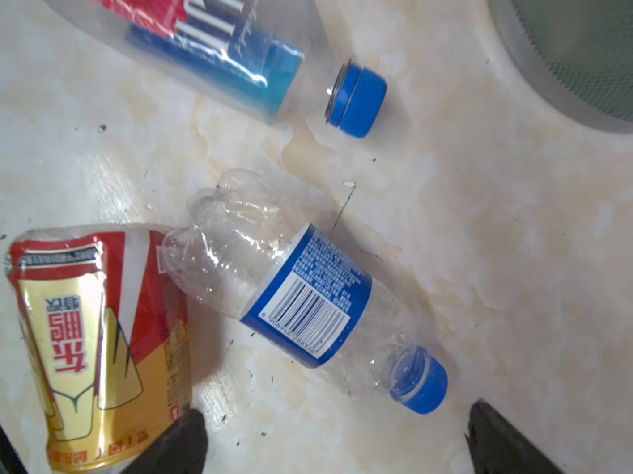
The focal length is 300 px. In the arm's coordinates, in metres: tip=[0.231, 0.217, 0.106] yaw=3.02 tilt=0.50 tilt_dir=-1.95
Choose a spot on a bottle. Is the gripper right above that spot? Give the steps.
Bottle: at (248, 259)
Going straight down, the gripper lands at: (319, 368)
Gap right in the picture ≈ -0.031 m
Gap up in the picture ≈ 0.047 m
Picture right, in the arm's axes = (cos(yaw), sin(yaw)) = (cos(3.02), sin(3.02)) = (-0.993, 0.121)
Picture up, in the arm's axes = (-sin(yaw), cos(yaw)) = (-0.121, -0.993)
Move = gap right × picture right + gap up × picture up = -0.031 × (-0.993, 0.121) + 0.047 × (-0.121, -0.993) = (0.025, -0.050) m
Target = tip + move = (0.231, 0.217) + (0.025, -0.050) = (0.256, 0.167) m
Length of the move = √(0.025² + (-0.050)²) = 0.056 m
Lined up (within 0.02 m)? 0.056 ≥ 0.02, so no
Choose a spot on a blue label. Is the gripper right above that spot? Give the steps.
Blue label: at (308, 308)
Going straight down, the gripper lands at: (319, 368)
Gap right in the picture ≈ -0.005 m
Gap up in the picture ≈ 0.027 m
Picture right, in the arm's axes = (cos(yaw), sin(yaw)) = (cos(3.02), sin(3.02)) = (-0.993, 0.121)
Picture up, in the arm's axes = (-sin(yaw), cos(yaw)) = (-0.121, -0.993)
Move = gap right × picture right + gap up × picture up = -0.005 × (-0.993, 0.121) + 0.027 × (-0.121, -0.993) = (0.002, -0.027) m
Target = tip + move = (0.231, 0.217) + (0.002, -0.027) = (0.233, 0.190) m
Length of the move = √(0.002² + (-0.027)²) = 0.027 m
Lined up (within 0.02 m)? 0.027 ≥ 0.02, so no
